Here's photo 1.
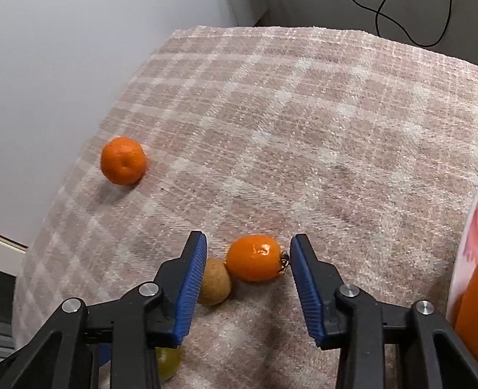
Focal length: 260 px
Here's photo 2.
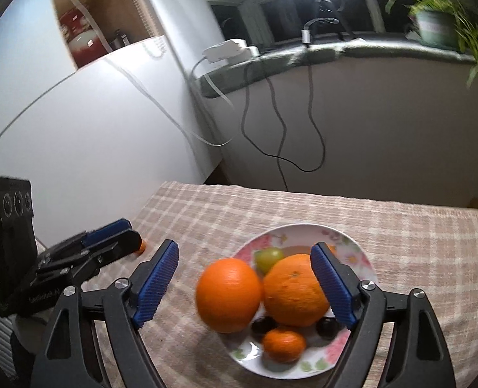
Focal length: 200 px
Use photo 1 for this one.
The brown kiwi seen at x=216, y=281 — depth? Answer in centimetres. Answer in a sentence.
Its depth is about 12.7 cm.
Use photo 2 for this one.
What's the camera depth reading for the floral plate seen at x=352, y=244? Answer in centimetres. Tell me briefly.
Depth: 18.8 cm.
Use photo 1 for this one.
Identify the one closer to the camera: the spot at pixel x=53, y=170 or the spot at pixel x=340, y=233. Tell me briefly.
The spot at pixel x=340, y=233.
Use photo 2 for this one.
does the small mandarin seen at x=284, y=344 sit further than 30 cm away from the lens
no
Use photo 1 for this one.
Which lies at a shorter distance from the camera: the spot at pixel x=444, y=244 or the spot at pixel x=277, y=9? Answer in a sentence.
It looks like the spot at pixel x=444, y=244 is nearer.
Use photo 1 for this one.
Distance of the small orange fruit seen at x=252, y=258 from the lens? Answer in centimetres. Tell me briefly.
Roughly 12.7 cm from the viewpoint.
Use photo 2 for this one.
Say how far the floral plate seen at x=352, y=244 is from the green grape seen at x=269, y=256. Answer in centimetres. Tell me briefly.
About 9.5 cm, straight-line.
